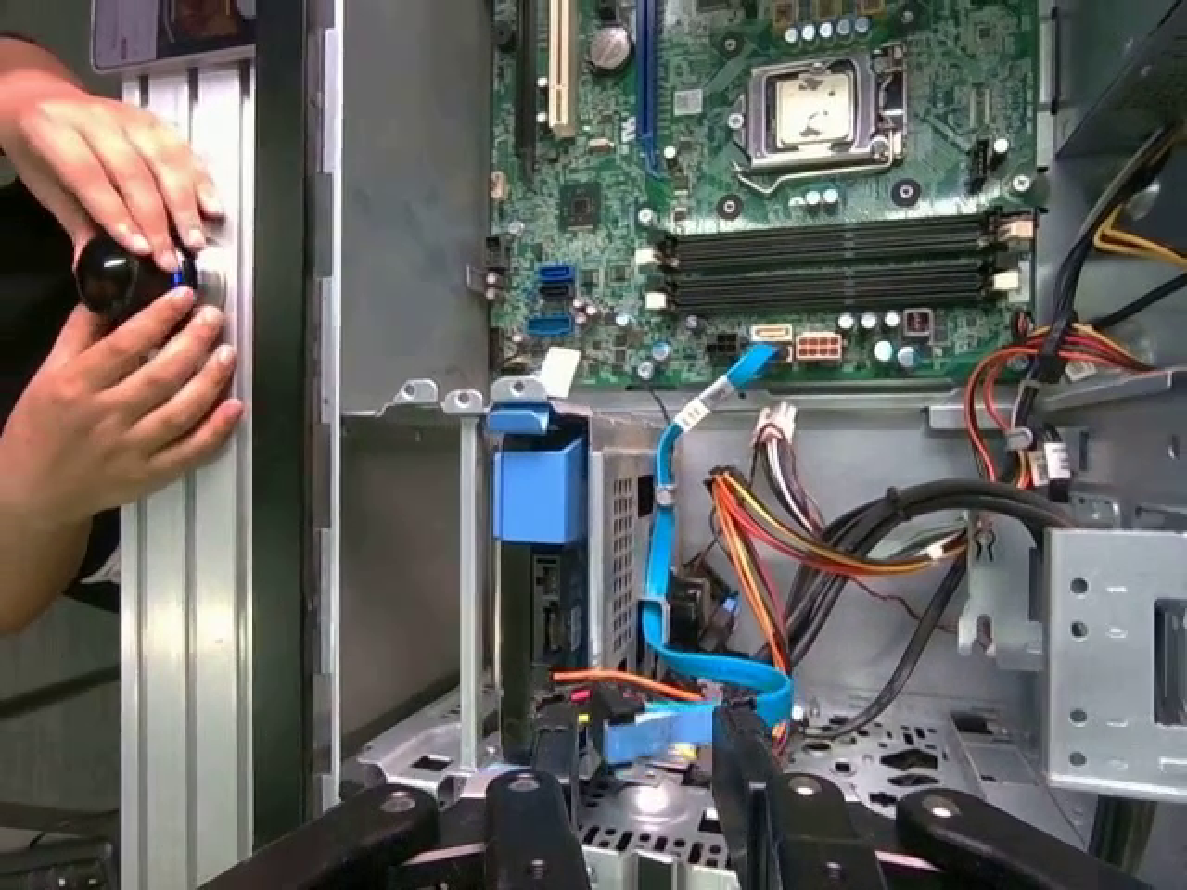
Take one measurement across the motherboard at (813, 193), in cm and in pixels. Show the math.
Real span ≈ 25.0 cm
Edge pixels: (490, 193), (1037, 193)
Apparent span = 1037 − 490 = 547 px
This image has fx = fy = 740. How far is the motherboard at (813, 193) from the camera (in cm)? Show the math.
Distance = focal length × real span / apparent span = 740 × 25.0 / 547 = 33.8 cm
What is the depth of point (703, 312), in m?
0.34
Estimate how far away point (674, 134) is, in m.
0.35
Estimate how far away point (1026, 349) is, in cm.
27.7
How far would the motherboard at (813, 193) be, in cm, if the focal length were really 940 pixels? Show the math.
Distance = focal length × real span / apparent span = 940 × 25.0 / 547 = 43.0 cm
